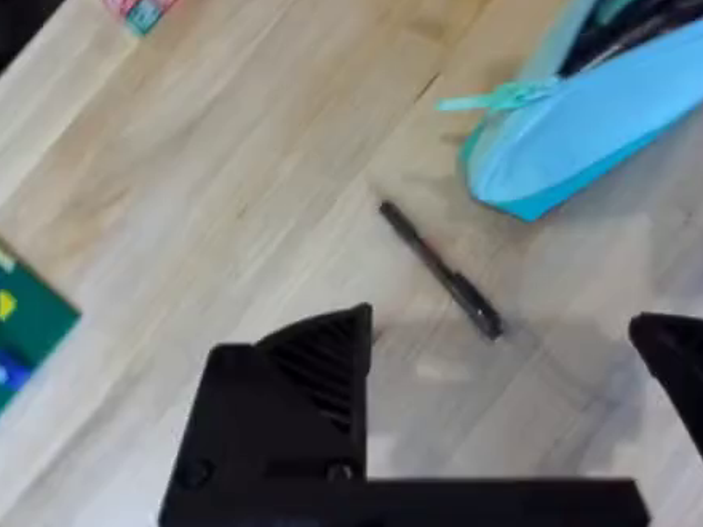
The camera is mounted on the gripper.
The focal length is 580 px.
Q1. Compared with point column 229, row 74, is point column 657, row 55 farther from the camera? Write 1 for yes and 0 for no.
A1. 0

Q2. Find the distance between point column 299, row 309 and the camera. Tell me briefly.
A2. About 0.432 m.

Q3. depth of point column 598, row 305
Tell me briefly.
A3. Depth: 0.398 m.

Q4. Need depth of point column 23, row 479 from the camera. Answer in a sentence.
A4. I'd say 0.439 m.

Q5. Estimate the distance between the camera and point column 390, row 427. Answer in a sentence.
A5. The depth is 0.404 m.

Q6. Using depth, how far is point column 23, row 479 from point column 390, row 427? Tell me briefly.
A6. Just about 0.278 m.

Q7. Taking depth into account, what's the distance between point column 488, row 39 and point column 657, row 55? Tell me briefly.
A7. About 0.147 m, straight-line.

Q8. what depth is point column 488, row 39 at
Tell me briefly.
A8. Maybe 0.453 m.

